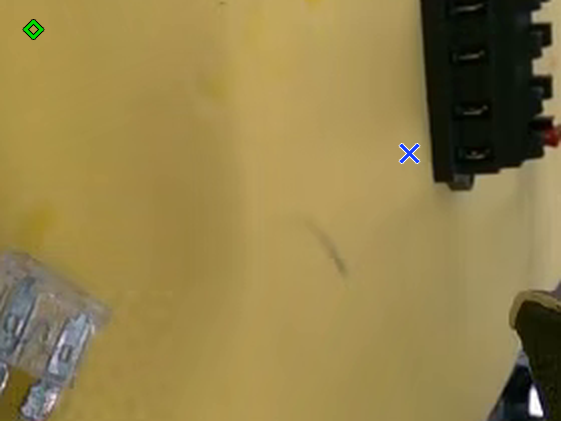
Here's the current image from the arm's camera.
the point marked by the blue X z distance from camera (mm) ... 248
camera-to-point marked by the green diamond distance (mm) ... 101
